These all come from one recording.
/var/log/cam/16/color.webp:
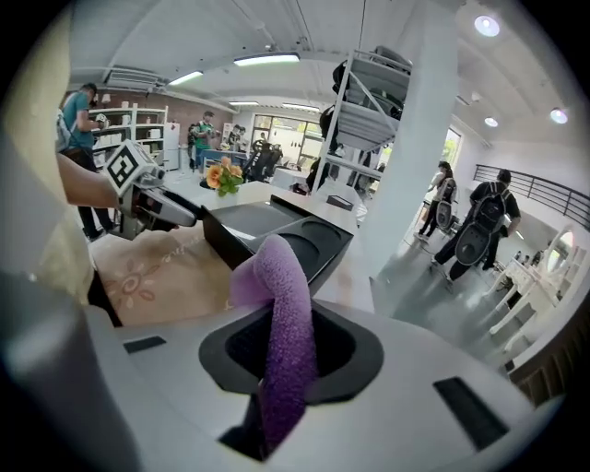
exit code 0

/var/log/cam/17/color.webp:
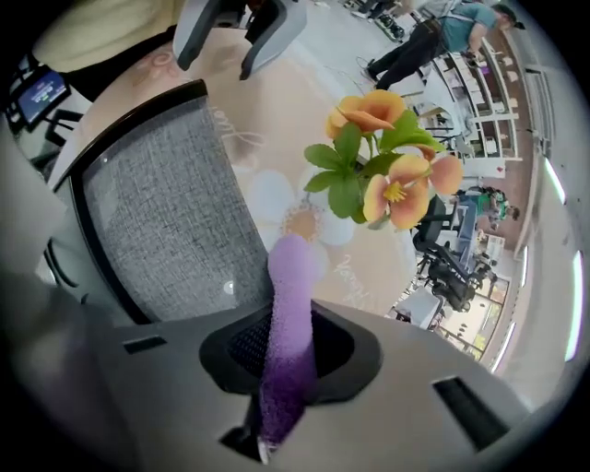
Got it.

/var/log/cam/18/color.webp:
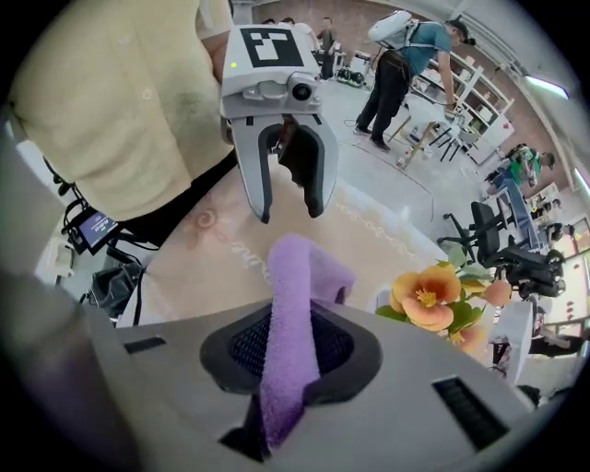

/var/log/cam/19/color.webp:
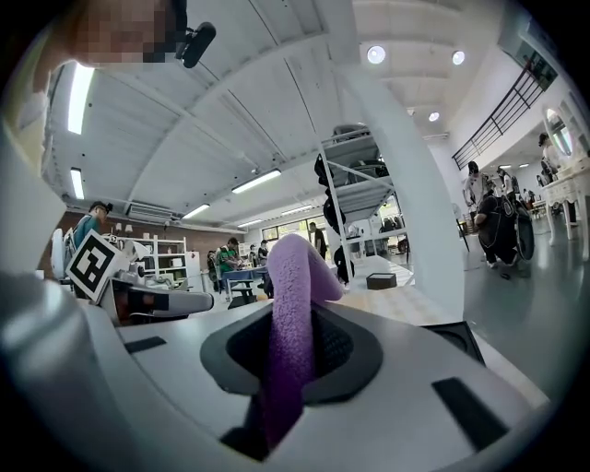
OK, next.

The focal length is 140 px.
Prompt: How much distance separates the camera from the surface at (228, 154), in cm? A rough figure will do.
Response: 222 centimeters

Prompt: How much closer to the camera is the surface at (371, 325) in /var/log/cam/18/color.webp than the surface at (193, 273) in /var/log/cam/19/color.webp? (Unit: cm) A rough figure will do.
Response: 366 centimeters

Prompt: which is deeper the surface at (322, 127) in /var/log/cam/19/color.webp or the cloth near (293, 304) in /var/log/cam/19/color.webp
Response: the surface at (322, 127) in /var/log/cam/19/color.webp

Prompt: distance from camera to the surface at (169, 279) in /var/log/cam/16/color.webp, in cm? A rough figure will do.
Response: 18 centimeters

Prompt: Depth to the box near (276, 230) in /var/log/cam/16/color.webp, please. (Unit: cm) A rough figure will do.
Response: 24 centimeters

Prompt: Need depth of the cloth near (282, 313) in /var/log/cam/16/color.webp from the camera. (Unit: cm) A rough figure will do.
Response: 8 centimeters

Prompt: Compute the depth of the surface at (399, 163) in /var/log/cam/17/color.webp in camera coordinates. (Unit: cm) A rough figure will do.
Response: 7 centimeters

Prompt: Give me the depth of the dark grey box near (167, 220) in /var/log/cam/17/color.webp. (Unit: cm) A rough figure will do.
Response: 9 centimeters

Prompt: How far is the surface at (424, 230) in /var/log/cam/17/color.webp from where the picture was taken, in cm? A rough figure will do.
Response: 104 centimeters

